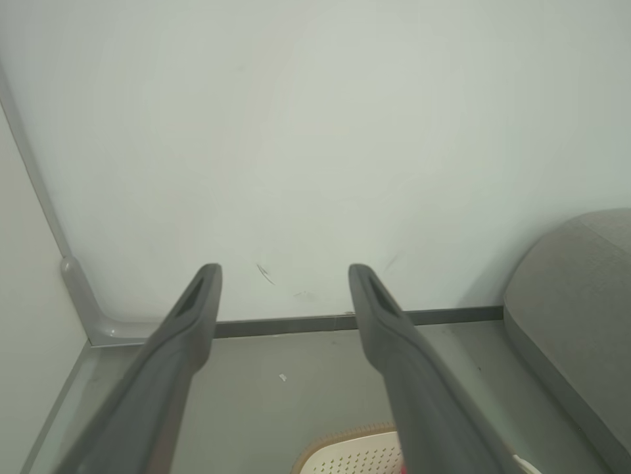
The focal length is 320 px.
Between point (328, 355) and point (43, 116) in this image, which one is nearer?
point (43, 116)

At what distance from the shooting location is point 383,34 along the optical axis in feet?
1.445

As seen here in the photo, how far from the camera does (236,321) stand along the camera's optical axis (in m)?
0.710

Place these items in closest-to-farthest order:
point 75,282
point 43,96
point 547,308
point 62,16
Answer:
1. point 62,16
2. point 43,96
3. point 75,282
4. point 547,308

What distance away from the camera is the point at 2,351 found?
383 mm

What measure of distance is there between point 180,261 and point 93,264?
6.42 inches

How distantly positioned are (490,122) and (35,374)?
811 millimetres

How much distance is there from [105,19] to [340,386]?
2.302 ft

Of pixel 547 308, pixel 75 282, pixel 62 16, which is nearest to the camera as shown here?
pixel 62 16

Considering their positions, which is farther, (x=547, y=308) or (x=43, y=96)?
(x=547, y=308)

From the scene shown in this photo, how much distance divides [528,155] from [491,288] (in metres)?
0.320

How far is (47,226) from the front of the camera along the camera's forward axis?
1.567ft

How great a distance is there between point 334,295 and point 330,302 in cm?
2.1

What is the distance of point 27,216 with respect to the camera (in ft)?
1.427

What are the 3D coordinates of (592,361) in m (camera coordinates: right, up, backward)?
(0.433, -0.194, -0.520)

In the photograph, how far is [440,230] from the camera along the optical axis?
648mm

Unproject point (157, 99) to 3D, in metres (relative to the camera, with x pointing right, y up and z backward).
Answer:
(-0.228, 0.199, -0.441)

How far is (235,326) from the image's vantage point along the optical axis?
2.323 ft

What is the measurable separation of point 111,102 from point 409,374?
0.528m

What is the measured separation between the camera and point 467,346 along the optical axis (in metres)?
0.746

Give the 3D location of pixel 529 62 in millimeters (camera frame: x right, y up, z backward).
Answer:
(322, 263, -488)

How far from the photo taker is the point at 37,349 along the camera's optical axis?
0.451 metres

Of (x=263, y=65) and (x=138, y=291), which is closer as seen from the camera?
(x=263, y=65)
